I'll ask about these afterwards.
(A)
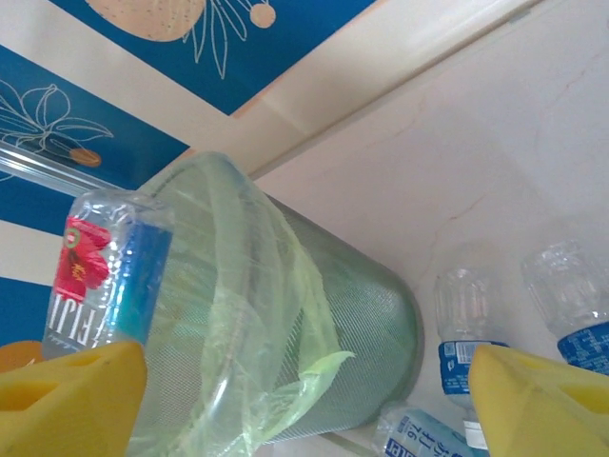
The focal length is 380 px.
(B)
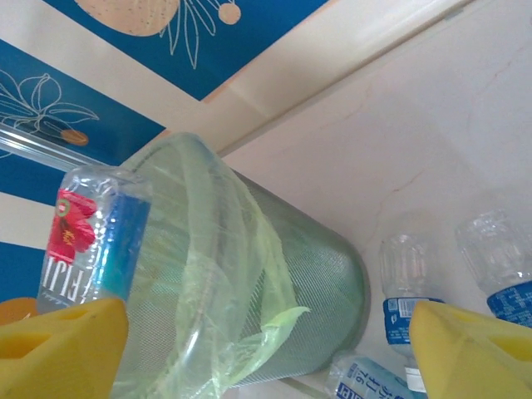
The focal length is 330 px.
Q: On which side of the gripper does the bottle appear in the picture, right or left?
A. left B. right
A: A. left
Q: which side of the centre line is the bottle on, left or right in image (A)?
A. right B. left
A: B. left
